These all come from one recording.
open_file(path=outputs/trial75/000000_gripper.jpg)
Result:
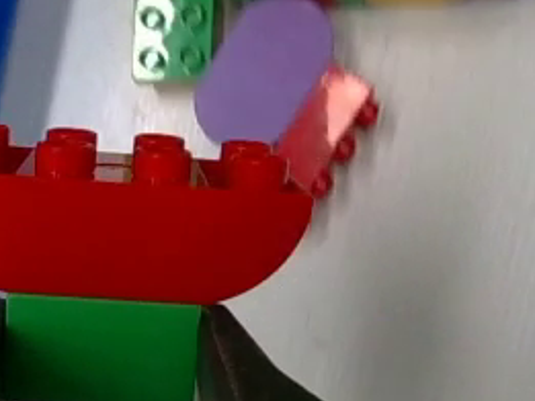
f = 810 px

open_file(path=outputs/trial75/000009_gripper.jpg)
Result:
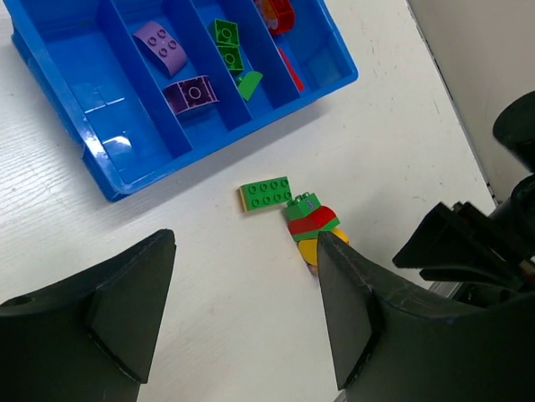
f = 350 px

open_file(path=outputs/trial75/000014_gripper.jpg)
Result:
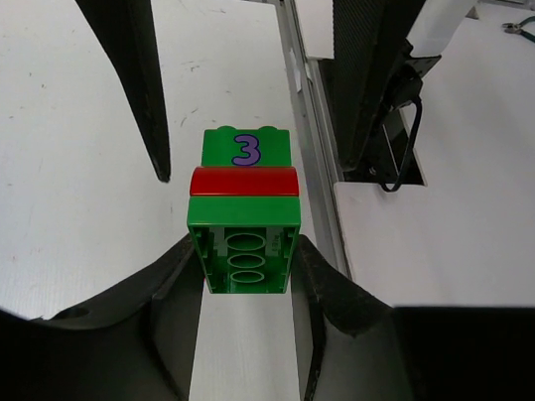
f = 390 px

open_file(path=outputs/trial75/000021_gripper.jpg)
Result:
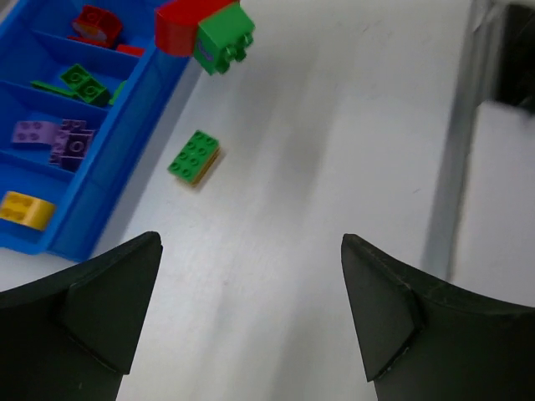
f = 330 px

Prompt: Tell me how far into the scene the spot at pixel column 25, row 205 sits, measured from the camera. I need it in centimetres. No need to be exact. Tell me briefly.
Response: The depth is 36 cm.

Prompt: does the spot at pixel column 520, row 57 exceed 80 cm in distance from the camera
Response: no

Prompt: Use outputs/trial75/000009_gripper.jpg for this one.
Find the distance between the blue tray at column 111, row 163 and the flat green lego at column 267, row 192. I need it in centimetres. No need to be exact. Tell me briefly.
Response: Around 20 cm.

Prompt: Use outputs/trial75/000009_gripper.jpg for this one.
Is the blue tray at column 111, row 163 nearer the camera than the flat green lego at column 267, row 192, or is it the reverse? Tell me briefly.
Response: Pretty sure it's the blue tray.

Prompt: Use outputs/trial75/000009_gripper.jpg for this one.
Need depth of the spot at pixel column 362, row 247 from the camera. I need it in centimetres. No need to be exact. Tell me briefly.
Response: 54 cm.

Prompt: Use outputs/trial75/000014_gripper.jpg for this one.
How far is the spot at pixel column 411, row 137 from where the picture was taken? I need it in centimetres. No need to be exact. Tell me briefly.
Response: Estimated at 45 cm.

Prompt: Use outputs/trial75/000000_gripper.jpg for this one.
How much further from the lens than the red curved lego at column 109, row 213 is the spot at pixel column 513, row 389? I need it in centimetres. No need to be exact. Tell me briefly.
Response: Depth difference is 20 cm.

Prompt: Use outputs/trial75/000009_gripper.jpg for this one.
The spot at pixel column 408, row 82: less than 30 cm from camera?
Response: no

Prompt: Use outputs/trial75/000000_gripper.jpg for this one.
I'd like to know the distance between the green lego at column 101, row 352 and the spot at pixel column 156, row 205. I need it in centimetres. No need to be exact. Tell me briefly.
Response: Somewhere around 3 cm.

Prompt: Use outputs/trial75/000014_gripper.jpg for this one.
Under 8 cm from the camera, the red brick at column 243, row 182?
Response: no

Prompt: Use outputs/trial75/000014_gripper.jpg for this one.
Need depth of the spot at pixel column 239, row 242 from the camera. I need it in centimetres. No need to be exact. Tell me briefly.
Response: 12 cm.

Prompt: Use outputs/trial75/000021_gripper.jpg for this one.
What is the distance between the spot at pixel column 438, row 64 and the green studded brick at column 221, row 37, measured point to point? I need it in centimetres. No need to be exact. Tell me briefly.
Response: About 40 cm apart.

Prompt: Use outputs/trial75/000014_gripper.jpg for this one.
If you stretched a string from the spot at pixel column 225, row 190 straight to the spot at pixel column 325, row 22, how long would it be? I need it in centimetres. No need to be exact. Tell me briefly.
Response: Best guess: 57 cm.

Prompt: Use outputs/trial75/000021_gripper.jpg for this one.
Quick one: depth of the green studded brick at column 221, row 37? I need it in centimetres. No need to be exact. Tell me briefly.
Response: Close to 20 cm.

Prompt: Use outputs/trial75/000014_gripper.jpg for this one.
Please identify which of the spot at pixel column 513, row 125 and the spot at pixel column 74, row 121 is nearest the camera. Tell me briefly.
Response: The spot at pixel column 74, row 121, by the look of it.

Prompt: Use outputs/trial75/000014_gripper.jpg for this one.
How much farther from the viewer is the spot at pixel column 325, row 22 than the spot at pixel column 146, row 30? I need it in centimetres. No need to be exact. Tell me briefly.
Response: It's 49 cm deeper.

